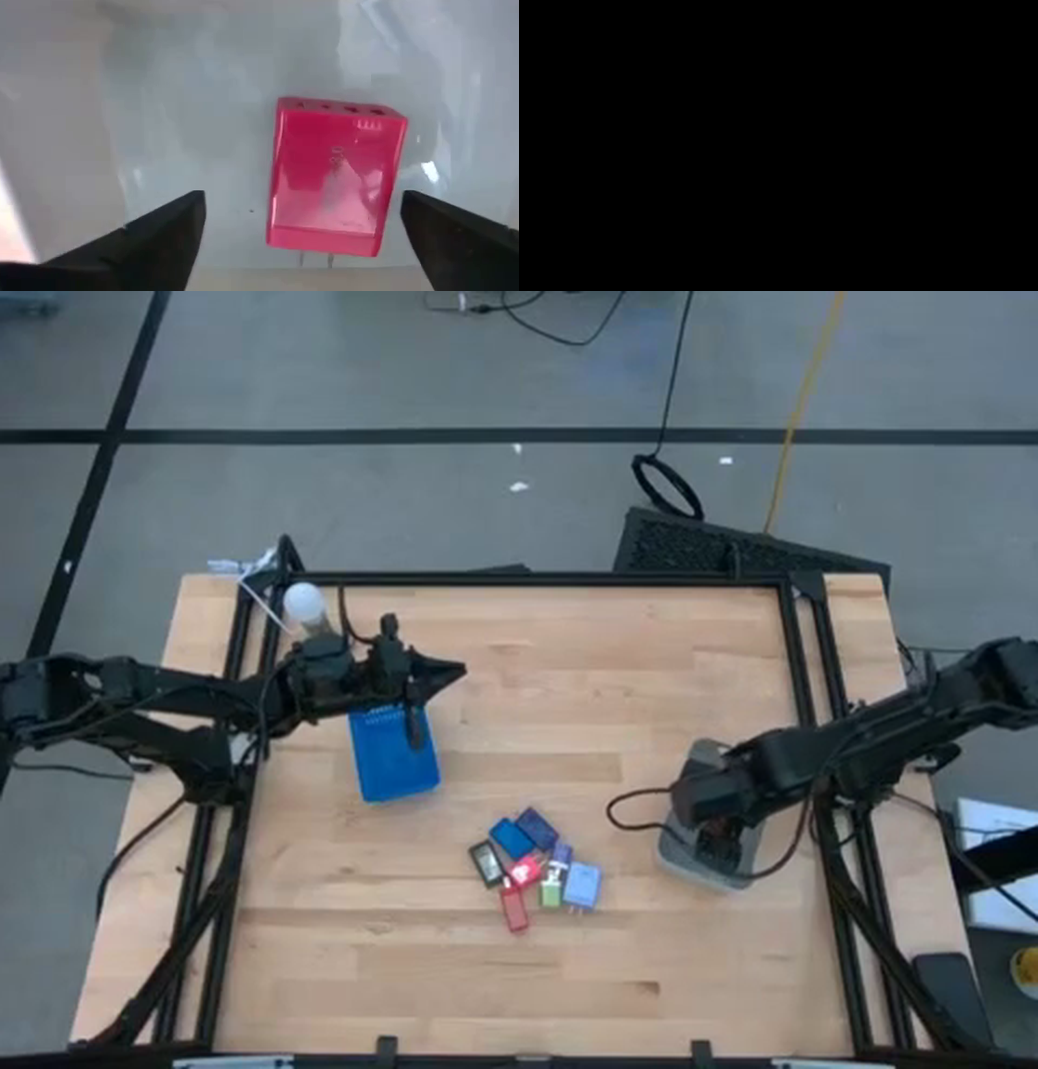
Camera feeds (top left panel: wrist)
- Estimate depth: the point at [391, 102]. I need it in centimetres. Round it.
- 13 centimetres
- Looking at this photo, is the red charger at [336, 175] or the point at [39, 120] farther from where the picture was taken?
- the point at [39, 120]
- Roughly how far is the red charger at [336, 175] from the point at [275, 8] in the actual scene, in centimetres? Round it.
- 7 centimetres
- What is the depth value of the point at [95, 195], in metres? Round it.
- 0.16 metres
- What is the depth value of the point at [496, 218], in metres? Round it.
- 0.14 metres
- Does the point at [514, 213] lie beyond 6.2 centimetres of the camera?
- yes
